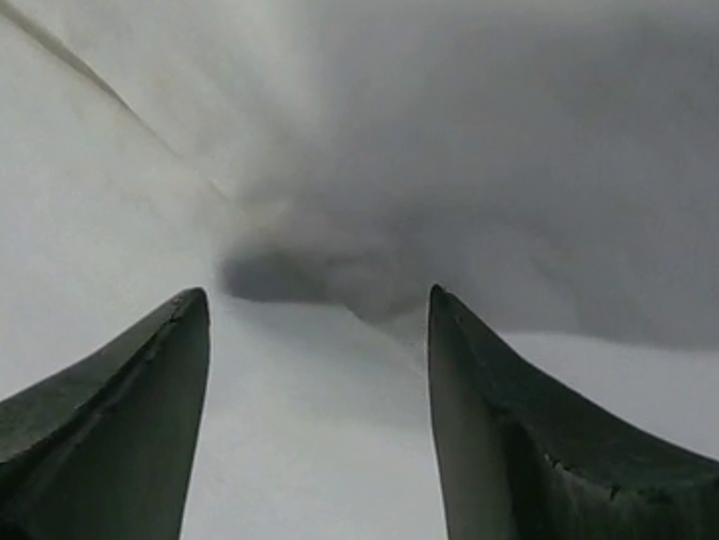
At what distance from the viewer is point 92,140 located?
152mm

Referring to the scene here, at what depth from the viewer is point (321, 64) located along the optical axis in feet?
0.434

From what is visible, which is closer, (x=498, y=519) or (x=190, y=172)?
(x=498, y=519)

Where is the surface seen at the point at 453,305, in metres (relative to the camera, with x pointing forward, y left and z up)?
(0.131, -0.015, -0.006)

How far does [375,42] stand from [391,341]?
0.067 metres

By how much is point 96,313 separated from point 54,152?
0.043 meters

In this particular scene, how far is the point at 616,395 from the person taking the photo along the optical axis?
0.166 meters

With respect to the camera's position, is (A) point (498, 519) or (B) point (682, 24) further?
(B) point (682, 24)

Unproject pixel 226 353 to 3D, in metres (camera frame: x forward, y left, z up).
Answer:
(0.182, 0.031, -0.019)

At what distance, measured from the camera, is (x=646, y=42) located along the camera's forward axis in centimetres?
11.9

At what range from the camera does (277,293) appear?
0.548 feet

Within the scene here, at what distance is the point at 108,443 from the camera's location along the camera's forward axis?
0.088 m

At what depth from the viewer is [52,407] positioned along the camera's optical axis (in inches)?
3.51

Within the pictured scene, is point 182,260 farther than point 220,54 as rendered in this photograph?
Yes

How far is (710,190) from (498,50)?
44 mm

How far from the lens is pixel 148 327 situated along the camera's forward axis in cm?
12.1

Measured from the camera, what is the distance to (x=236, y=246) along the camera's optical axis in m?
0.161

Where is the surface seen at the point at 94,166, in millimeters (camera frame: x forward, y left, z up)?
(156, 53, 21)

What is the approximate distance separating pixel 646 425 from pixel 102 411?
4.82 inches

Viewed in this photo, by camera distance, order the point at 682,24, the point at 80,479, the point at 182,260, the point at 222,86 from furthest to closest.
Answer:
the point at 182,260, the point at 222,86, the point at 682,24, the point at 80,479

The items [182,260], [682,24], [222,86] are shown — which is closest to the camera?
[682,24]

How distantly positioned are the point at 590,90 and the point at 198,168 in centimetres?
7.4
